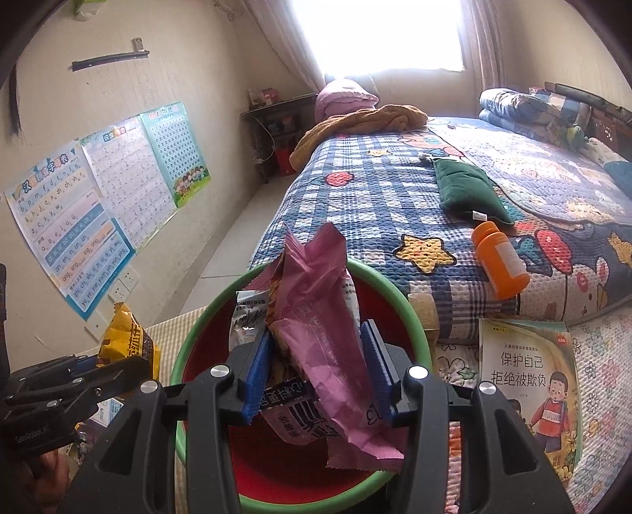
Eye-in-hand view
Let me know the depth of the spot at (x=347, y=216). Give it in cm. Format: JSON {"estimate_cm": 45.7}
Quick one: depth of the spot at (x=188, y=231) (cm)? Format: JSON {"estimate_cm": 123.2}
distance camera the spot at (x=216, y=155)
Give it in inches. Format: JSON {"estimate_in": 58.4}
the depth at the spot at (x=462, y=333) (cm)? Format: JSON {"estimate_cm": 28.7}
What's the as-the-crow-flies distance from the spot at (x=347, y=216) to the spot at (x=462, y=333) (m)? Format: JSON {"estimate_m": 0.293}
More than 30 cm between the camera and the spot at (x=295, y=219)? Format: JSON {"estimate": true}
